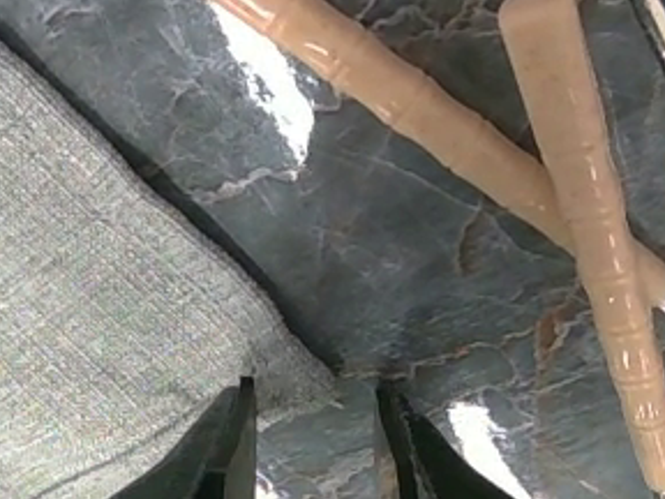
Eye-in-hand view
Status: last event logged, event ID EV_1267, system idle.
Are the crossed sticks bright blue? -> No, they're tan.
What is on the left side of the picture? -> It is a piece of grey woven fabric.
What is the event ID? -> EV_1267
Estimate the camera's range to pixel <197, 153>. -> That's 13.1 centimeters.
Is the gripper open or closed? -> The gripper is open, with a gap between its fingers.
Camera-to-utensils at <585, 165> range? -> Its depth is about 10.3 centimeters.
